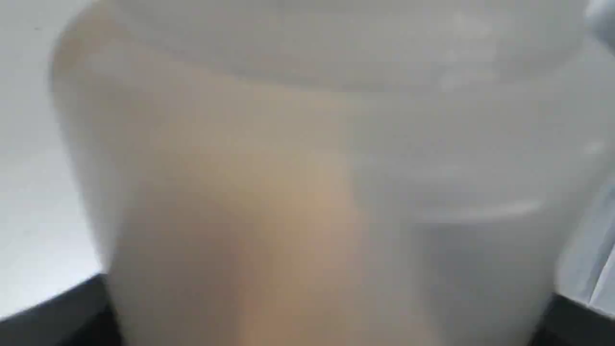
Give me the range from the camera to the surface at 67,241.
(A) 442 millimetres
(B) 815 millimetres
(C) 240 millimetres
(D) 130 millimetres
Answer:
C
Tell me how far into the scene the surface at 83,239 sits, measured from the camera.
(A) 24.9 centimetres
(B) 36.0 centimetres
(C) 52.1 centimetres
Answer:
A
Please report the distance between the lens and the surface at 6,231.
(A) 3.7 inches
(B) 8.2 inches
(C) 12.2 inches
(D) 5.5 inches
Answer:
B
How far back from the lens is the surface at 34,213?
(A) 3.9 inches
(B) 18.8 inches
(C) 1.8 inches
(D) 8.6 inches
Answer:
D
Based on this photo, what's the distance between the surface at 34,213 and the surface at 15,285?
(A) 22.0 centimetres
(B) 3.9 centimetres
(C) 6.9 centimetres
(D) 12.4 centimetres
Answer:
B
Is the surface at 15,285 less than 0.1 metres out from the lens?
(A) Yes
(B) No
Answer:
B
